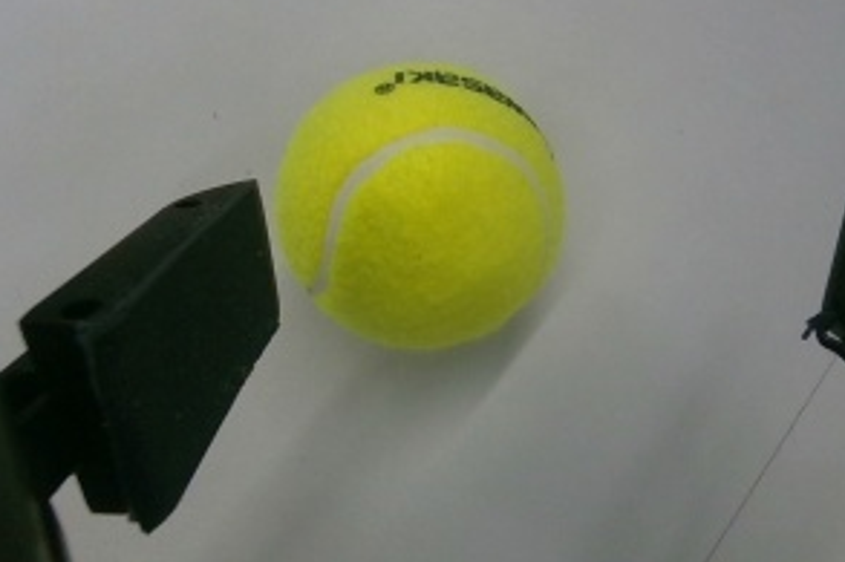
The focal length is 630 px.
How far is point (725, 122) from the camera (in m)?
0.212
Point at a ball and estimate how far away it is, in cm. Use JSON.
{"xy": [422, 206], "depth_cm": 12.0}
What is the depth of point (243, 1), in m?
0.195
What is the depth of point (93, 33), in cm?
18.4
